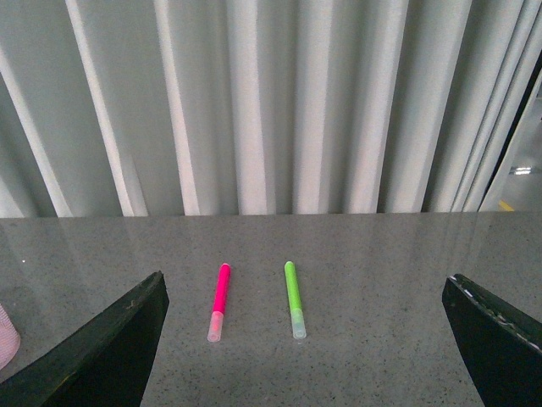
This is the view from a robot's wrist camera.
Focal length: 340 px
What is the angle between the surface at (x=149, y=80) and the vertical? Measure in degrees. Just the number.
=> 3
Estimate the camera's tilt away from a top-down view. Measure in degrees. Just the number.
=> 62
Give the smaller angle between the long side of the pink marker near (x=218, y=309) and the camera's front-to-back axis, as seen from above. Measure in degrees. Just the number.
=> 0
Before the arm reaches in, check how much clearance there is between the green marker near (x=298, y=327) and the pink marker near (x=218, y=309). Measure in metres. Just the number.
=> 0.08
